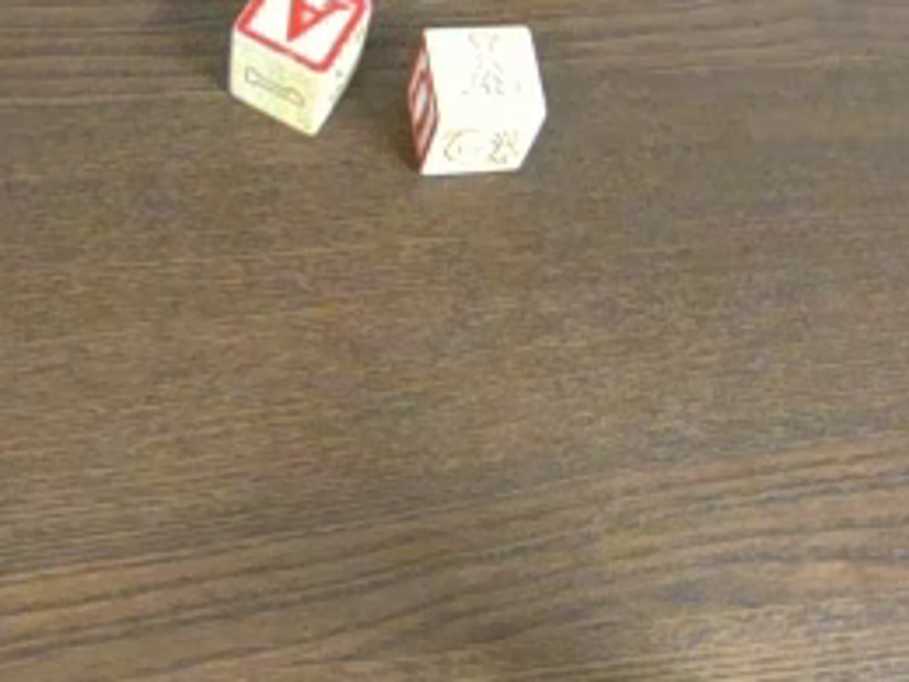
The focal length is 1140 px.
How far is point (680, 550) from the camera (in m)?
0.31
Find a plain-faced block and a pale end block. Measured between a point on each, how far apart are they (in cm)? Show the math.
Plain-faced block: at (473, 78), depth: about 31.5 cm
Pale end block: at (302, 26), depth: about 31.5 cm
Offset in the image plane: about 5.0 cm
Depth offset = 31.5 - 31.5 = 0.0 cm
Straight-line distance = sqrt(offset in the image plane^2 + depth offset^2) = sqrt(5.0^2 + 0.0^2) = 5.0 cm
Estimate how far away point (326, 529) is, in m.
0.31
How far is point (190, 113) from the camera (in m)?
0.34
